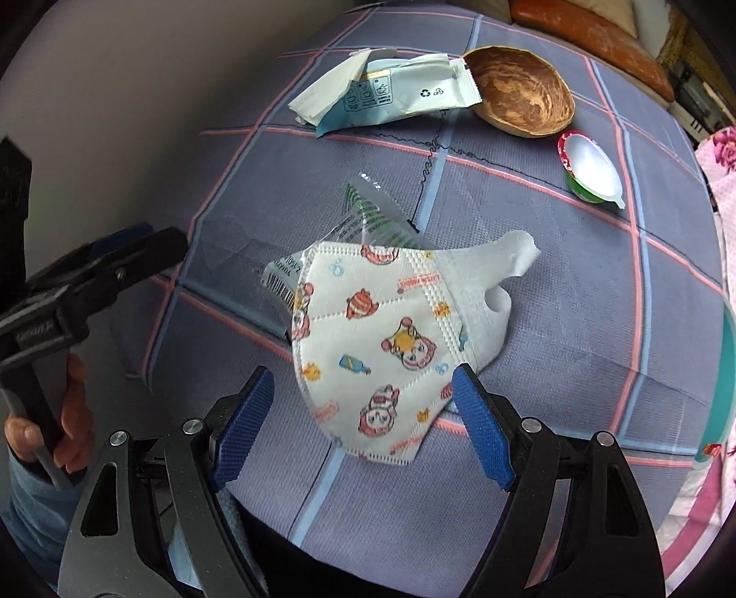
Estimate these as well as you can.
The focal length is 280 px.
<question>Looking at this photo, what's the depth of point x=522, y=185, in millimeters? A rough figure will do. Write numbers in words.</question>
<answer>One hundred sixty-one millimetres</answer>
<question>Tell me which of the tissue at x=327, y=92 and point x=495, y=317 is more distant from the lens.</question>
<answer>The tissue at x=327, y=92</answer>
<question>Does the small foil-lidded cup at x=591, y=168 or the wooden bowl at x=525, y=92 sit farther from the camera?</question>
<answer>The wooden bowl</answer>
<question>Looking at this photo, what's the depth of the cartoon-print face mask at x=391, y=341, in millimeters? A rough figure will do. Write numbers in words.</question>
<answer>One hundred twenty-two millimetres</answer>
